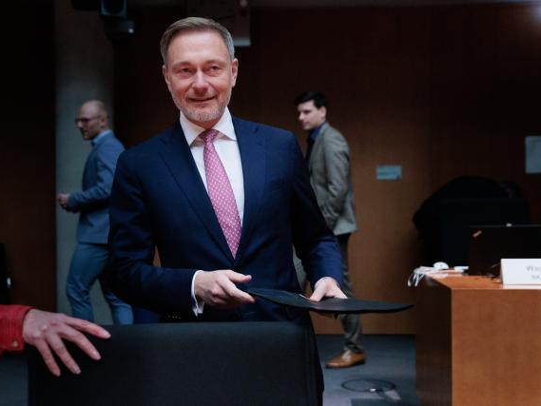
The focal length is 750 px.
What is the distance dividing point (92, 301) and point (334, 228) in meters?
2.11

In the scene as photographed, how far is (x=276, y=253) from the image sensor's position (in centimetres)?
155

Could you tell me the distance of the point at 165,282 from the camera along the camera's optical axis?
1.44 m

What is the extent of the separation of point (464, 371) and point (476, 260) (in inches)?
22.0

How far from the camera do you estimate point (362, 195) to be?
628cm

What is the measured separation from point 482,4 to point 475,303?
3.92 metres

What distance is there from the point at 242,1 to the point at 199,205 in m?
4.58

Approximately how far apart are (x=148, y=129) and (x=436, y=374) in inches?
148

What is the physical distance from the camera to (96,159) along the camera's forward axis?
445 centimetres

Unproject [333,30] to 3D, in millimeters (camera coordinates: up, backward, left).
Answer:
(1429, -6256, -521)

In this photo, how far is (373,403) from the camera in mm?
3992

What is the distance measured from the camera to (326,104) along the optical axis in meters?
4.86

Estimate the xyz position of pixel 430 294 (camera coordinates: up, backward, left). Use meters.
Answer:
(-0.42, -3.46, -0.74)

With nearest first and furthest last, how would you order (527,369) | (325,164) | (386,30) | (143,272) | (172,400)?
(172,400), (143,272), (527,369), (325,164), (386,30)

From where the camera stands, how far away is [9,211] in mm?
6327

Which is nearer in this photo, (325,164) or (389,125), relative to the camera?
(325,164)

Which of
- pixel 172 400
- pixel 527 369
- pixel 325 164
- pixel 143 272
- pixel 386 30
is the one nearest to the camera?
pixel 172 400

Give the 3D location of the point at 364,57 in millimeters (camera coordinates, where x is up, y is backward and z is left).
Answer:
(1209, -6257, -782)

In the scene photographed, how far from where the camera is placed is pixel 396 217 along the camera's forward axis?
6.25 metres

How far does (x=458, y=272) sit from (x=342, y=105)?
2935 mm

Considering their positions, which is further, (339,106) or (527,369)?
(339,106)

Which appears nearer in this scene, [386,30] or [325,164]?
[325,164]

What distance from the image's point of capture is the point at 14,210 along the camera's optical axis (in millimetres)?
6335
